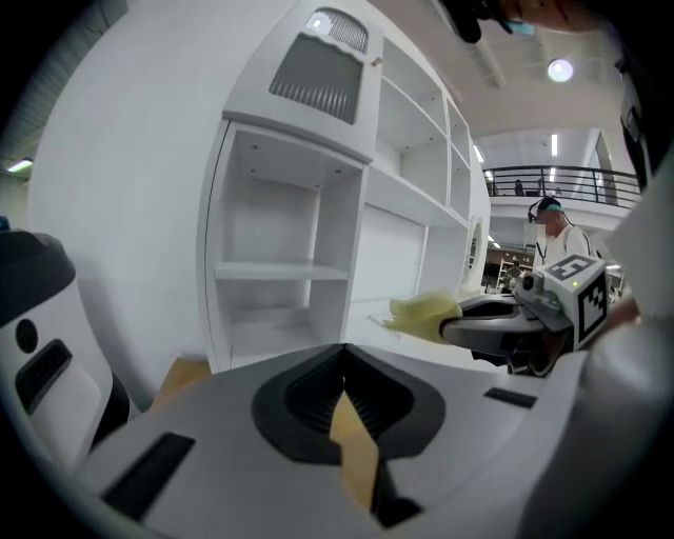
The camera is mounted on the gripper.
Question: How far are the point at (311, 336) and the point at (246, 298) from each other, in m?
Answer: About 0.246 m apart.

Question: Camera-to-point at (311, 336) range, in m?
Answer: Looks like 0.496 m.

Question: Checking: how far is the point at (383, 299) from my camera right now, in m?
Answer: The camera is 0.786 m from the point at (383, 299).

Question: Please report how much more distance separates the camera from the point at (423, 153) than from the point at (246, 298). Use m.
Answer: By about 0.096 m.

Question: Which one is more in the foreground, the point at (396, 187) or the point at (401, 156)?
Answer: Should be the point at (396, 187).

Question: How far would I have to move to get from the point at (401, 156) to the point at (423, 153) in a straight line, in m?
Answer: That's roughly 0.123 m.

